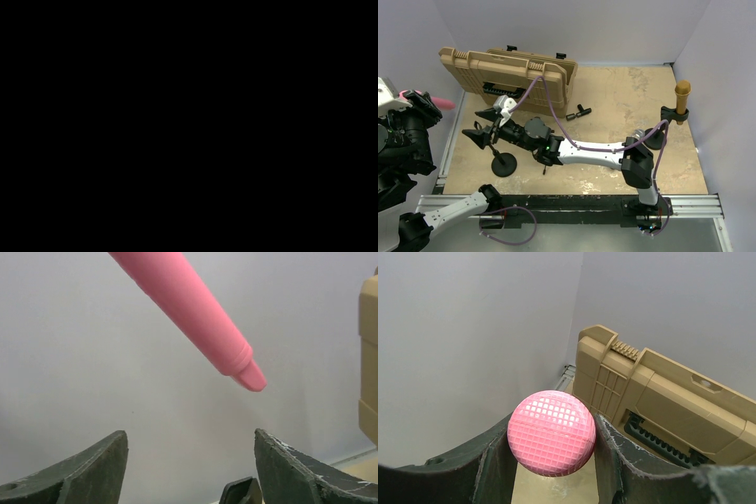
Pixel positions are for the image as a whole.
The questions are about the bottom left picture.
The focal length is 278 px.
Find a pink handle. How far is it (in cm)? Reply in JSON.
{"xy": [190, 303], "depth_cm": 17.1}
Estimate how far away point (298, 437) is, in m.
0.59
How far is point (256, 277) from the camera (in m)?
0.43
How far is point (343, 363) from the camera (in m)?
0.54
